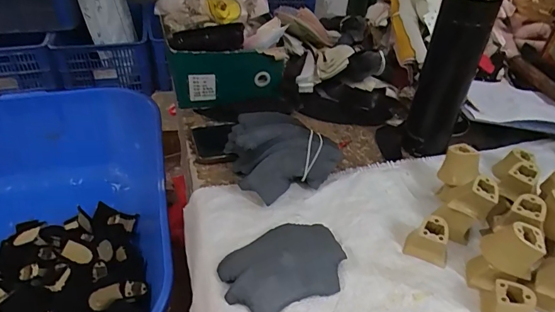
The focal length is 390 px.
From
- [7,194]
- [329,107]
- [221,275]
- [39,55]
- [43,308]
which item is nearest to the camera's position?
[221,275]

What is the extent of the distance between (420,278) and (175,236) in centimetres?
72.5

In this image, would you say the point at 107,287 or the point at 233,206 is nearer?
the point at 233,206

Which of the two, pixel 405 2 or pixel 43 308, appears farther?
pixel 405 2

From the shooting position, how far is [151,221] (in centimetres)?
75.0

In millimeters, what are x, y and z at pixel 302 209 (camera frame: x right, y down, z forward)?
(30, 64, 472)

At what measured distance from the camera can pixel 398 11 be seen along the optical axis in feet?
2.32

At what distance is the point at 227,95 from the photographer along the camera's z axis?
64.0 centimetres

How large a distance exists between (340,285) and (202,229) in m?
0.16

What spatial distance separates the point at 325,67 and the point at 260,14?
0.17 metres

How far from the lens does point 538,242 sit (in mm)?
366

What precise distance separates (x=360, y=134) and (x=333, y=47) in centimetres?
22.1

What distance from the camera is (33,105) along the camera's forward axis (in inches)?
31.26

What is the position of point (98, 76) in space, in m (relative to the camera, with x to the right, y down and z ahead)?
(-0.815, -0.362, 1.797)

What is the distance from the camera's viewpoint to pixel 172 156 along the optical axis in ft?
3.83

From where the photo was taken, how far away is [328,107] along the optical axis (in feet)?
2.13

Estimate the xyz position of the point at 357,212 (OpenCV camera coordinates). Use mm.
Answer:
(95, 68, 469)

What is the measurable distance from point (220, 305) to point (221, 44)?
0.41 m

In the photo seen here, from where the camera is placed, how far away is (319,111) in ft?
2.12

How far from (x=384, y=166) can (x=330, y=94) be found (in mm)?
197

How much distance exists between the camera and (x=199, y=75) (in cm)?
59.5

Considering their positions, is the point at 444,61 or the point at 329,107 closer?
the point at 444,61

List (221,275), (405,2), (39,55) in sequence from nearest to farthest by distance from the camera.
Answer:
(221,275)
(405,2)
(39,55)
